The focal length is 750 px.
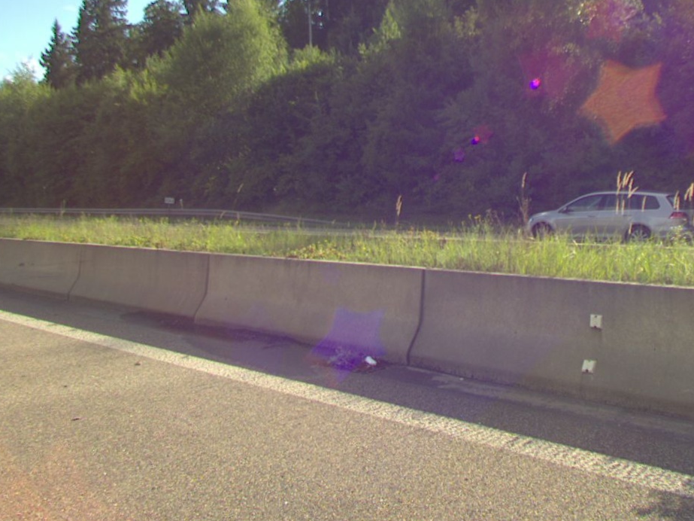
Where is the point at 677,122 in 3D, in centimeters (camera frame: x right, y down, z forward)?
(1178, -476, 2572)

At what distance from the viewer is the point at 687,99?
26328mm

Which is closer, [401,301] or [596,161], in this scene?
[401,301]

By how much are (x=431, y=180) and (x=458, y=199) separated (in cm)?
263

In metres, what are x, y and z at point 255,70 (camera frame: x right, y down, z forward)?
(-5.56, -11.28, 45.55)

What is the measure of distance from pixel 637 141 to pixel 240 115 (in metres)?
25.0

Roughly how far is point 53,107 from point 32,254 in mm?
56241

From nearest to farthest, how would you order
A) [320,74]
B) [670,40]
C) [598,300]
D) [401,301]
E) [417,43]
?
[598,300] → [401,301] → [670,40] → [417,43] → [320,74]

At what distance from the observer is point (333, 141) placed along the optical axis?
4039 centimetres

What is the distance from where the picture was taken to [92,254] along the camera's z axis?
1164 centimetres

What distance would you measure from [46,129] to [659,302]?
214 feet

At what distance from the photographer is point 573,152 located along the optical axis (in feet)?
95.2

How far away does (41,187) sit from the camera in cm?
6384

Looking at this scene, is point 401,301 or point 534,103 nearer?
point 401,301

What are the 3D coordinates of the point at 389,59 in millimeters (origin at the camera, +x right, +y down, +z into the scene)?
(2147, -9610, 36292)

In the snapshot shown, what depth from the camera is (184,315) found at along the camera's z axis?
9.41 metres

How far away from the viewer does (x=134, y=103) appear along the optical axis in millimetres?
53259

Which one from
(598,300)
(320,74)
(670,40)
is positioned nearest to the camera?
(598,300)

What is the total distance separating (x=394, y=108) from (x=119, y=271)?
25326mm

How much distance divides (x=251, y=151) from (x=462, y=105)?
18430mm

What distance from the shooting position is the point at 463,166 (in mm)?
34353

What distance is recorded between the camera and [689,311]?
507 centimetres
